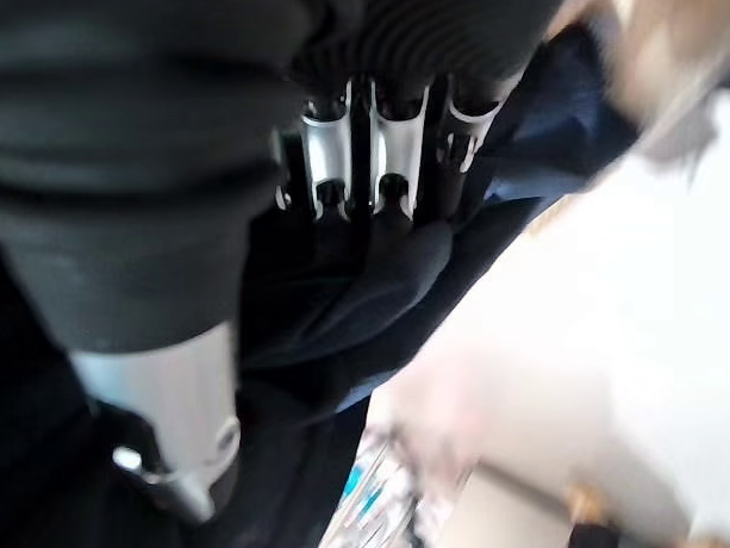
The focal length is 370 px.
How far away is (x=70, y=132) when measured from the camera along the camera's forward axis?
0.042m

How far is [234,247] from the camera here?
0.199ft

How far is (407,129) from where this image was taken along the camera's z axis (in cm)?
10.5

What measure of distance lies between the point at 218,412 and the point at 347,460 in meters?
0.068

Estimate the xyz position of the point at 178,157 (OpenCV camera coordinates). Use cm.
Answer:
(-2.4, -1.5, 4.9)

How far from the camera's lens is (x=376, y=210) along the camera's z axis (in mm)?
118

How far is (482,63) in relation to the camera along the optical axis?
0.253 ft

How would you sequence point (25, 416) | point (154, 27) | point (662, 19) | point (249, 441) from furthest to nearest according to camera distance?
point (662, 19) → point (249, 441) → point (25, 416) → point (154, 27)

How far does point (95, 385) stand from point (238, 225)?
3.8 cm

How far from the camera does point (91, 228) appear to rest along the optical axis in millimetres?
47

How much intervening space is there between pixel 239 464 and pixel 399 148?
95 mm

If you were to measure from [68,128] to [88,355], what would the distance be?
1.44 inches

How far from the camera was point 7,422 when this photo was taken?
63 millimetres

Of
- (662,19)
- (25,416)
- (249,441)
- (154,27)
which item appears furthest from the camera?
(662,19)

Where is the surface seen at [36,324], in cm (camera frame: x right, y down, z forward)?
(-6.1, 0.9, 6.7)

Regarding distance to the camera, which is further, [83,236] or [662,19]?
[662,19]

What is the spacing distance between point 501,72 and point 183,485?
4.33 inches

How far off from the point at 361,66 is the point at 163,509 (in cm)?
10.4

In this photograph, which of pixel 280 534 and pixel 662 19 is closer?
pixel 280 534

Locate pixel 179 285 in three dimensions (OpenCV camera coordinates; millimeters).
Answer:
(-29, 2, 57)

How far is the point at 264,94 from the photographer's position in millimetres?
54

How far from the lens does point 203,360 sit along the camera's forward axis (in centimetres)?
6.7

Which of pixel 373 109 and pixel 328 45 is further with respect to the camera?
pixel 373 109
